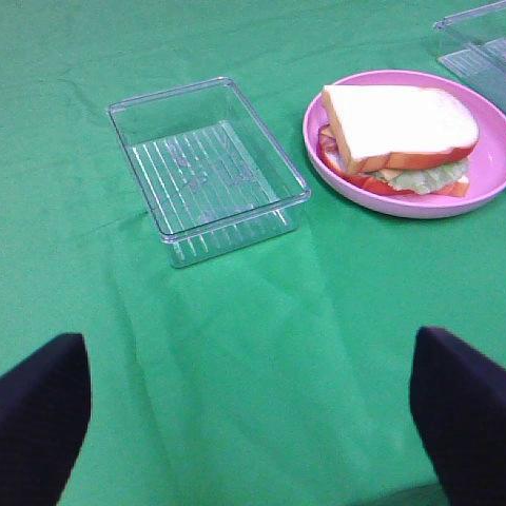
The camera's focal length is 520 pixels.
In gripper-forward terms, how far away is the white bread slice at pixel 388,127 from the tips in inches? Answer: approximately 15.0 inches
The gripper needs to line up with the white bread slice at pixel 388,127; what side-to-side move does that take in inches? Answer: right by 5.3 inches
